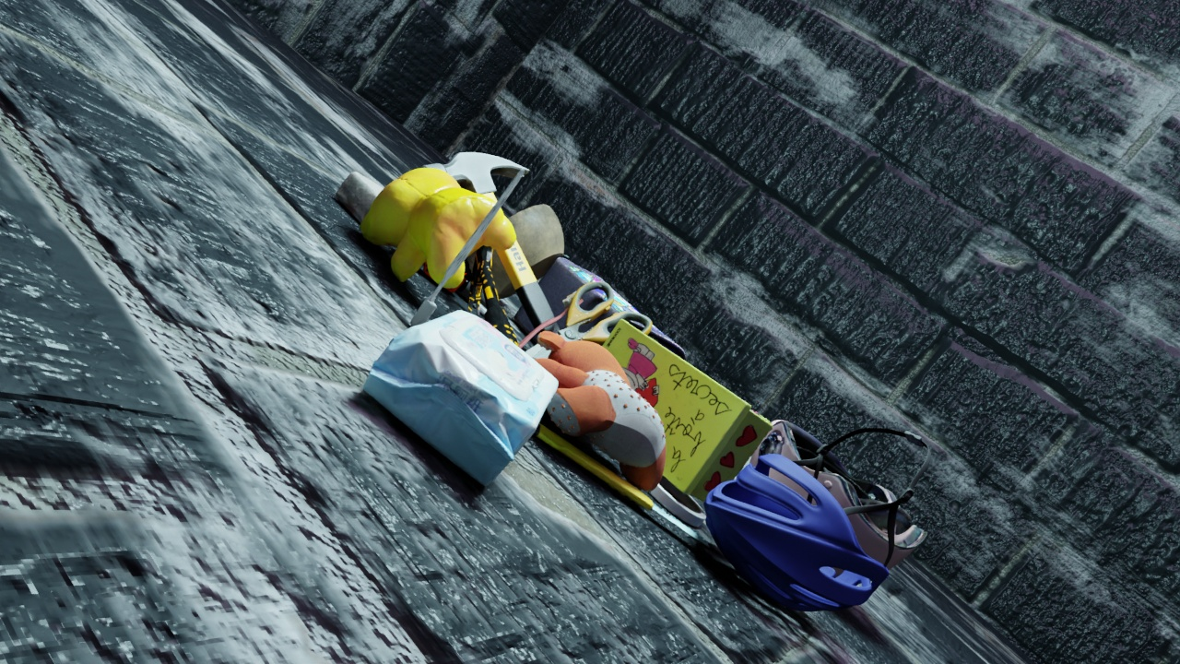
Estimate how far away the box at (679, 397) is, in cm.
98.1
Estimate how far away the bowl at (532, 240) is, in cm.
123.2
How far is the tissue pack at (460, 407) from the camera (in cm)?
62.1
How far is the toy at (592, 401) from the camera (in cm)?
85.1
